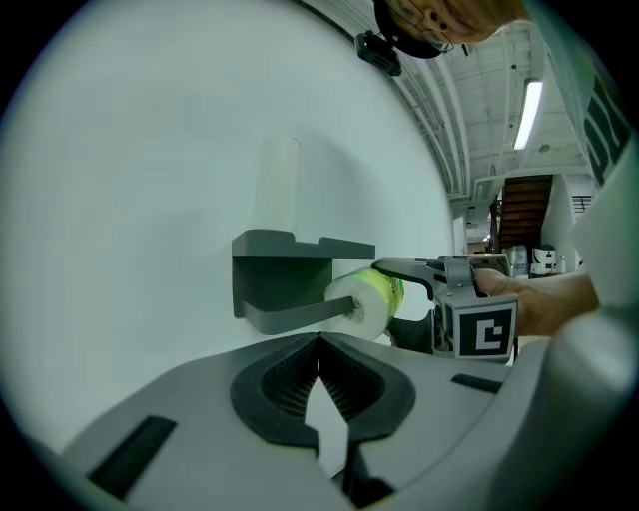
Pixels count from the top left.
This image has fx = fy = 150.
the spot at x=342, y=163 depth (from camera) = 11.9 in.
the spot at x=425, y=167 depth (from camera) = 38.5 in.
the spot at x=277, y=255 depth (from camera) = 4.3 in.
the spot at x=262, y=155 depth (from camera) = 7.4 in.
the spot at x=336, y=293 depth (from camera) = 7.7 in.
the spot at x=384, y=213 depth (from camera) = 16.4 in.
